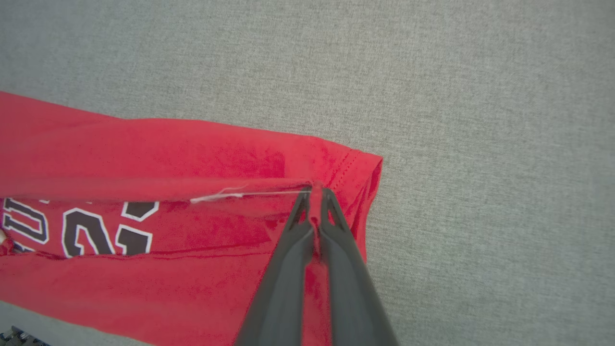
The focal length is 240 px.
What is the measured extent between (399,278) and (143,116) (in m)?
0.197

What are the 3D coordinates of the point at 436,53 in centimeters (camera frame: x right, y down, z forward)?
(8.4, -7.6, 15.0)

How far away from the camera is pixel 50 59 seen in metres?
0.192

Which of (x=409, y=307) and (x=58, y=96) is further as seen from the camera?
(x=58, y=96)

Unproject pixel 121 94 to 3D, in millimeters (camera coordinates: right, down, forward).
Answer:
(-136, -56, 170)

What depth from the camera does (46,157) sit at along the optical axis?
0.514 ft

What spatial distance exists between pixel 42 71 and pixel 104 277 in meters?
0.188

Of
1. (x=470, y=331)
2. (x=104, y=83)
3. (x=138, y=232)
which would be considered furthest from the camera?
(x=104, y=83)

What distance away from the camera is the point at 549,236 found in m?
0.125

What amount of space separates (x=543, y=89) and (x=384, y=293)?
0.158 metres

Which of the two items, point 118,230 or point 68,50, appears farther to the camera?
point 68,50

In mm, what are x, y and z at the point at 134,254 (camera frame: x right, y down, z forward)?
(-109, 53, 147)

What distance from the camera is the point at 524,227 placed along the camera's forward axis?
127mm

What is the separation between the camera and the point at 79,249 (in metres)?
0.155

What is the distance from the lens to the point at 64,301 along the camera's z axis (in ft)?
0.480

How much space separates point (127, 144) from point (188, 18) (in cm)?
10.4

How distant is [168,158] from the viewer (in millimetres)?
146

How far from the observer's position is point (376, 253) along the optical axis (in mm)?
136

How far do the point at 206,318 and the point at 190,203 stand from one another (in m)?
0.066

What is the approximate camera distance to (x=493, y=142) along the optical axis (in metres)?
0.136

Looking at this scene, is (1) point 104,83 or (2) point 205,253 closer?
(2) point 205,253

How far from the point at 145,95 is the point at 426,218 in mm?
203

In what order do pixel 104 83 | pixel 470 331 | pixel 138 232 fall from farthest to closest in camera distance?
pixel 104 83, pixel 138 232, pixel 470 331
